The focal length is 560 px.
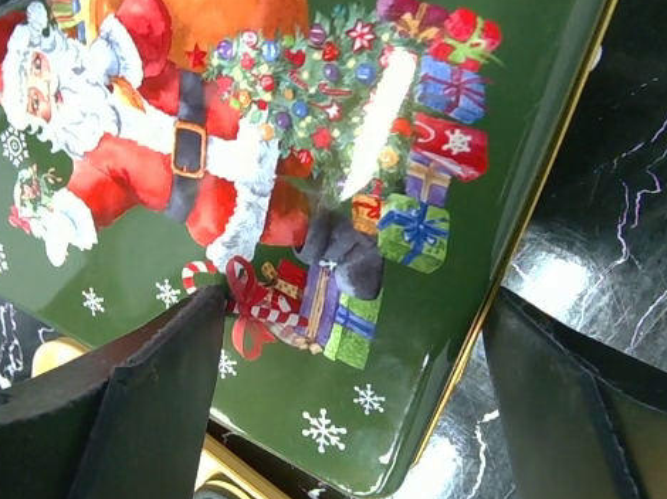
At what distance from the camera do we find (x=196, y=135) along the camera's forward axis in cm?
13.7

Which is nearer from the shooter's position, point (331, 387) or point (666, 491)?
point (666, 491)

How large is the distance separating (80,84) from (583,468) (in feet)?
0.48

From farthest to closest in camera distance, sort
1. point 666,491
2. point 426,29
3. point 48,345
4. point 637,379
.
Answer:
point 48,345
point 426,29
point 637,379
point 666,491

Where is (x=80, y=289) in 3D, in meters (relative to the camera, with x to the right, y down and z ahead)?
(-0.079, 0.013, 0.178)

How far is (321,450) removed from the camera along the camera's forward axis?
15.5 centimetres

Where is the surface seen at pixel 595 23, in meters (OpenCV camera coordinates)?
(0.047, -0.041, 0.096)

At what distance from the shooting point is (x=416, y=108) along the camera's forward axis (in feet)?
0.36

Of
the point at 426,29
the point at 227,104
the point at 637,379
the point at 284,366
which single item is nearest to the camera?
the point at 637,379

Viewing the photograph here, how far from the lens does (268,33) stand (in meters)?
0.12

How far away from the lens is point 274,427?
160mm

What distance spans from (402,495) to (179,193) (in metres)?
0.17

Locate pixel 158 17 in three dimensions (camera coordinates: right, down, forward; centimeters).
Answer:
(-4.1, -5.5, 13.0)

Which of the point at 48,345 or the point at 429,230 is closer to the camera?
the point at 429,230

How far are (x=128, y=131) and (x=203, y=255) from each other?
0.125ft

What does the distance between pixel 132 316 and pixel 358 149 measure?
94 mm

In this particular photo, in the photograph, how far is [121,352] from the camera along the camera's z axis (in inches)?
3.95

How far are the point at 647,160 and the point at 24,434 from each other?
15.3 cm

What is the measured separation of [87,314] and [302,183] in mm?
95

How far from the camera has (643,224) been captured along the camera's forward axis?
15.3cm

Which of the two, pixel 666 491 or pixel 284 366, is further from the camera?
pixel 284 366

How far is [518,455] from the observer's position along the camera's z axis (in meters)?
0.12

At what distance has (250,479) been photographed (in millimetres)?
267
